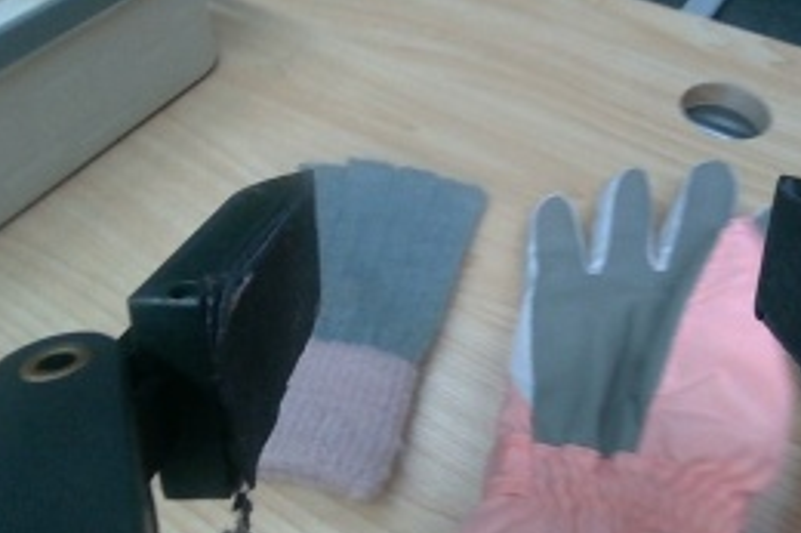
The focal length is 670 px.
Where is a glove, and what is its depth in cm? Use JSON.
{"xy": [636, 457], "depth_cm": 20.4}
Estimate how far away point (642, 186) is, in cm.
30.1
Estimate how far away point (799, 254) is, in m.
0.088
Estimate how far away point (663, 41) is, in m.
0.423
